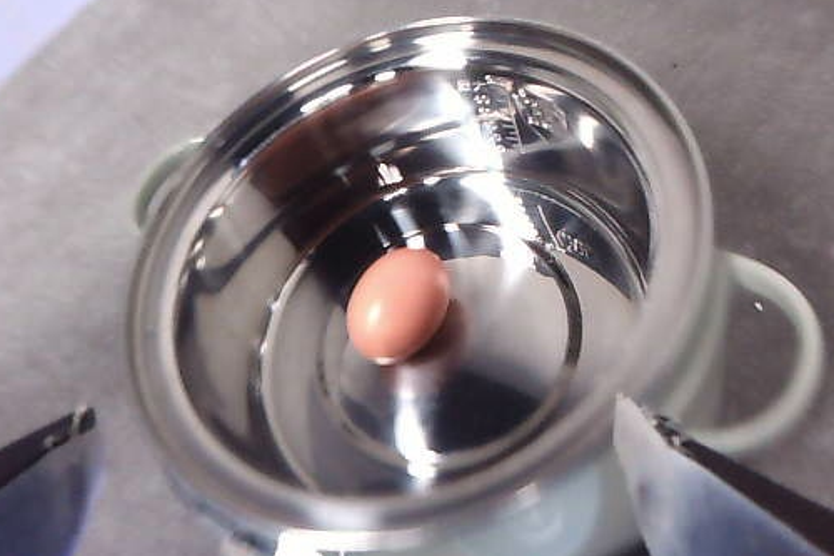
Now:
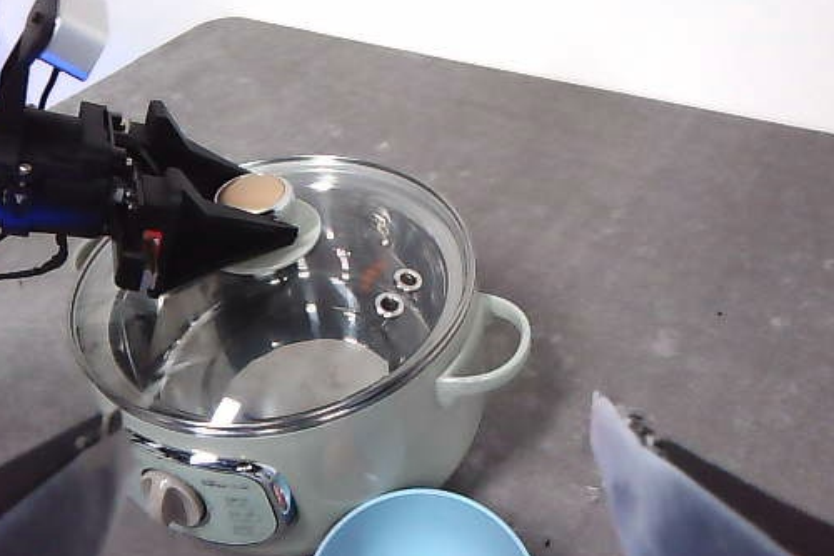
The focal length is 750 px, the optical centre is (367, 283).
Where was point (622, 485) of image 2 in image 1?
on the gripper
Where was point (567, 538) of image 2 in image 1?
out of view
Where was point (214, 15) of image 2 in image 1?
out of view
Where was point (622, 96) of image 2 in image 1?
out of view
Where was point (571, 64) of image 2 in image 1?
out of view
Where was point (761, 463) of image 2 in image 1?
out of view
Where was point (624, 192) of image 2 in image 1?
out of view
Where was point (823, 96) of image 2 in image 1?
out of view
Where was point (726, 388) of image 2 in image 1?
out of view
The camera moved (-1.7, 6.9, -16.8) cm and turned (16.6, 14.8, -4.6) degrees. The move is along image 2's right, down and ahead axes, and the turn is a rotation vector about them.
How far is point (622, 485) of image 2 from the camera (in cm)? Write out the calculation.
Same point in image 1: it moves with the camera, so can't triangulate
Depth ~ 12.1 cm
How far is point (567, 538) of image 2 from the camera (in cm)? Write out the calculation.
Same point in image 1: out of view, so can't triangulate
Depth ~ 45.2 cm
